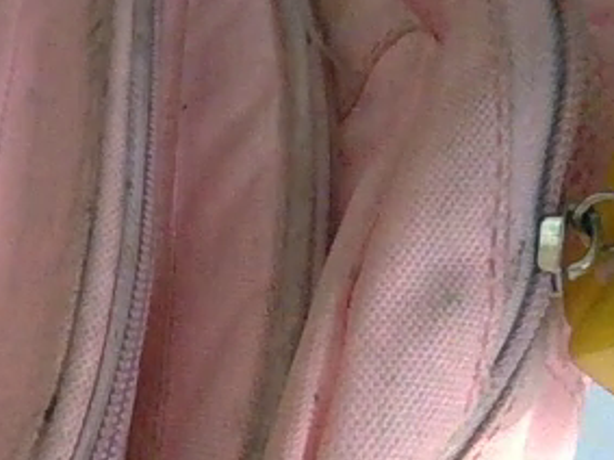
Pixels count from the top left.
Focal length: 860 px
- I'd like the distance from the camera to the spot at (506, 315). Round it. Write numbers in words.
- four inches
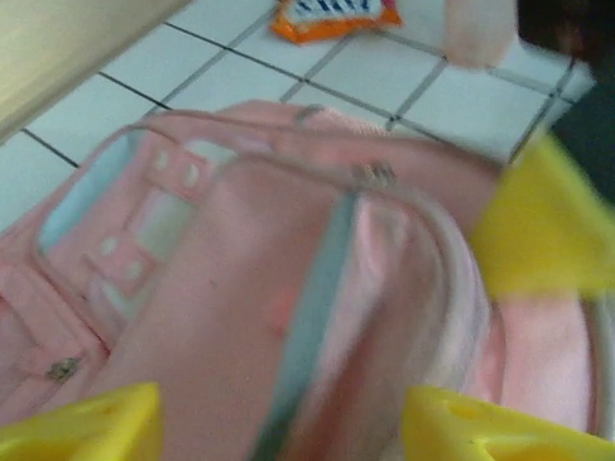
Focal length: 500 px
- I'd like the distance from the camera to the spot at (256, 17). Round it. Write numbers in words.
- twenty-two inches
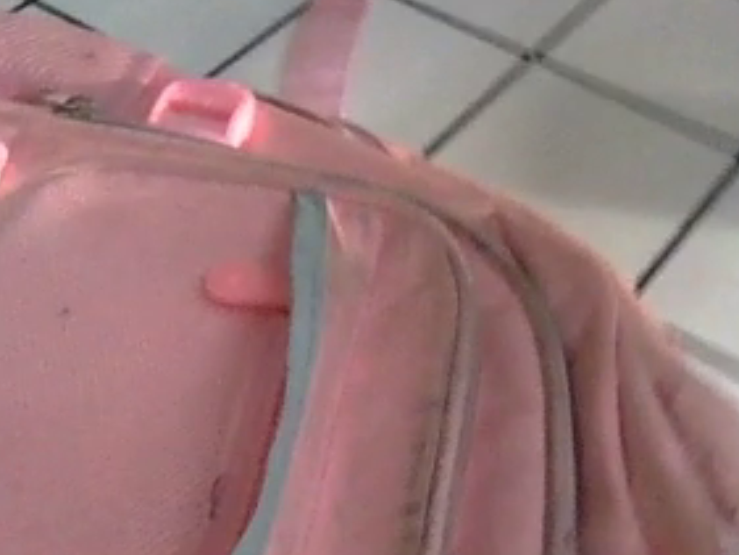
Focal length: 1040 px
- I'd like the distance from the camera to the spot at (556, 490). Round it. Write numbers in words.
- ten inches
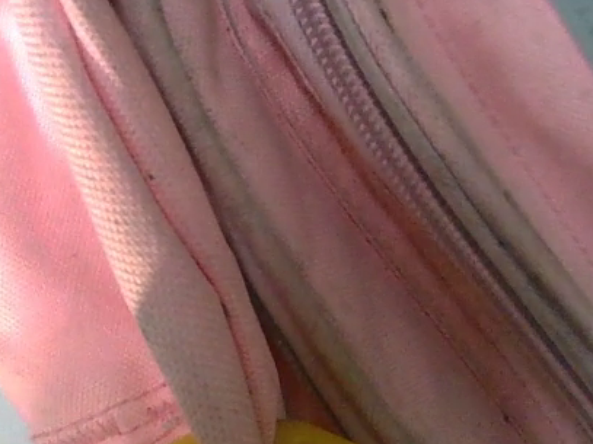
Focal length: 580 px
- I'd like the distance from the camera to the spot at (117, 101). Round it. Write numbers in words.
- three inches
